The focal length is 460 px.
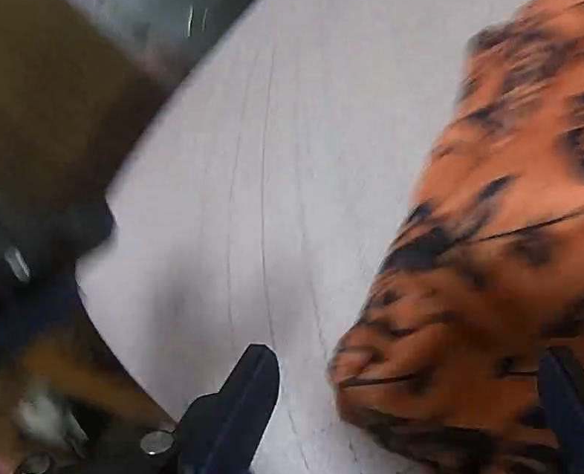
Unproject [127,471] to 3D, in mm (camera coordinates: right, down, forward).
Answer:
(-33, 43, 75)

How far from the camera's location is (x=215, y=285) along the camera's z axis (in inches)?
14.12

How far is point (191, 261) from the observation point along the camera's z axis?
0.404 meters

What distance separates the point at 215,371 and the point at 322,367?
0.308 feet

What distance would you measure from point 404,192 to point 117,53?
87.9 centimetres

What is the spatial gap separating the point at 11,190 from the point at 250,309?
2.510 feet

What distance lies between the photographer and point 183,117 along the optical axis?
0.640 m

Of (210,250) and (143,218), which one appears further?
(143,218)

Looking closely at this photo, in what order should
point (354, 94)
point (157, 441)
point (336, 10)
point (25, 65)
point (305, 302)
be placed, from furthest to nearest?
point (25, 65) > point (336, 10) > point (354, 94) > point (305, 302) > point (157, 441)

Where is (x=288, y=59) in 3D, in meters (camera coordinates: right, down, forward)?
(-0.010, -0.209, 0.516)

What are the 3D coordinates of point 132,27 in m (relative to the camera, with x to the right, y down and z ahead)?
(-0.384, -0.456, 0.920)

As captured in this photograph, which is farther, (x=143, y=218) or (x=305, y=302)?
(x=143, y=218)

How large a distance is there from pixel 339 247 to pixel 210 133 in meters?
0.305

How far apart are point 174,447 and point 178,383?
263 millimetres

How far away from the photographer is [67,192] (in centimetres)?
91.3

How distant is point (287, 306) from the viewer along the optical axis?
293 millimetres

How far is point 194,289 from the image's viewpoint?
376mm

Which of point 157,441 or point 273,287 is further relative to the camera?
point 273,287

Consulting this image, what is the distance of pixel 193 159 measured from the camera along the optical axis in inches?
20.79

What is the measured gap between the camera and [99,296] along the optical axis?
510 millimetres

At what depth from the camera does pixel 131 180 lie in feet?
2.117

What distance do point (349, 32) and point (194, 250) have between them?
0.278m

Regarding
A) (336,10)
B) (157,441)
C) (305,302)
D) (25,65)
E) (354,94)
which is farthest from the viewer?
(25,65)
